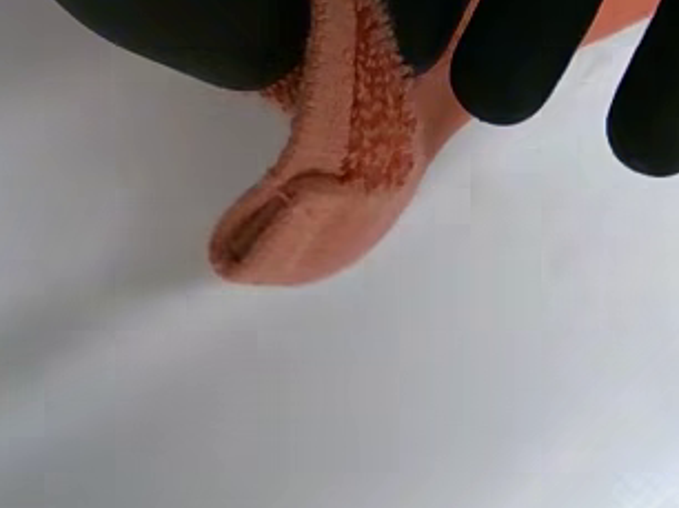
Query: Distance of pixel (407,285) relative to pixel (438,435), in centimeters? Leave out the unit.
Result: 4
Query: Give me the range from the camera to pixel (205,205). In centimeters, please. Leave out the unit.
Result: 20
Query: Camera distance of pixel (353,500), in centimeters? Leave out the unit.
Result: 22
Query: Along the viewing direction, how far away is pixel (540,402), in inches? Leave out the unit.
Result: 10
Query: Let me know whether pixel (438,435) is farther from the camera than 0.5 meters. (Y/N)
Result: N
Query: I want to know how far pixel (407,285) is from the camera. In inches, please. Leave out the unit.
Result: 9
